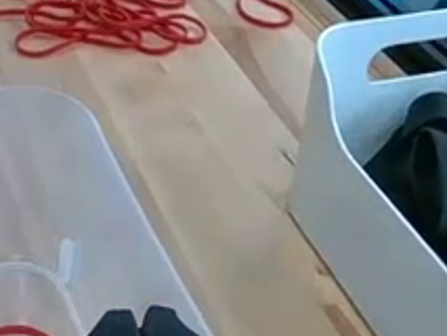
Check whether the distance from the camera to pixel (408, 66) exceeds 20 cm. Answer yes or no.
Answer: yes
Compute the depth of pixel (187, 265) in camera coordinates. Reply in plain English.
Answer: Maybe 29.0 cm.
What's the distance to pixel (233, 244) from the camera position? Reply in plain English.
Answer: The depth is 30.4 cm.
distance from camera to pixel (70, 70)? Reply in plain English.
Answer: The camera is 38.3 cm from pixel (70, 70).
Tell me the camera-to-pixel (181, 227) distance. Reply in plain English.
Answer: The depth is 30.6 cm.
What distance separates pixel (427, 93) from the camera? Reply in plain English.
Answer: The depth is 33.6 cm.
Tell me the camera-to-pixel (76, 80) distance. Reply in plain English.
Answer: The camera is 37.7 cm from pixel (76, 80).
